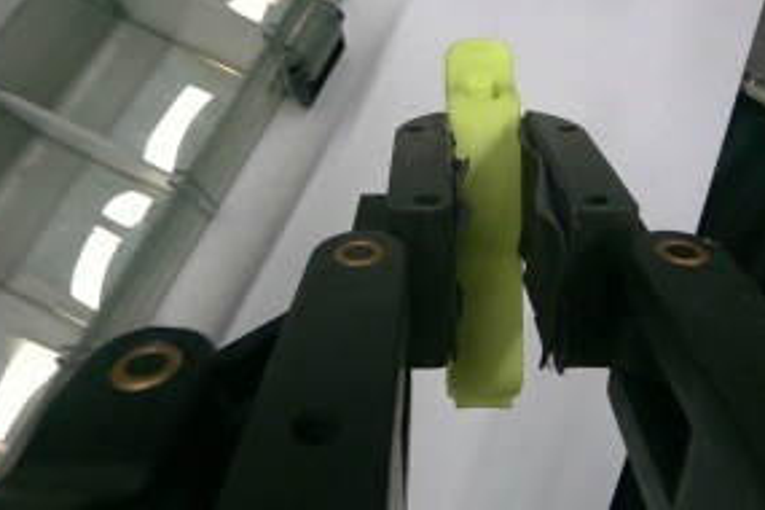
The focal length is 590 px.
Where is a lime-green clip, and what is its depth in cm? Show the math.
Position in the image: (481, 100)
Endpoints: (483, 41), (486, 406)
Span in the image = √((486 - 483)² + (406 - 41)²) = 365 px
True span ≈ 6.2 cm
Depth = focal length × true span / span in the image = 590 × 6.2 / 365 = 10.0 cm
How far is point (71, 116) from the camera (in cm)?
19.2
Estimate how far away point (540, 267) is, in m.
0.089
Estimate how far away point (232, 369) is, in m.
0.067
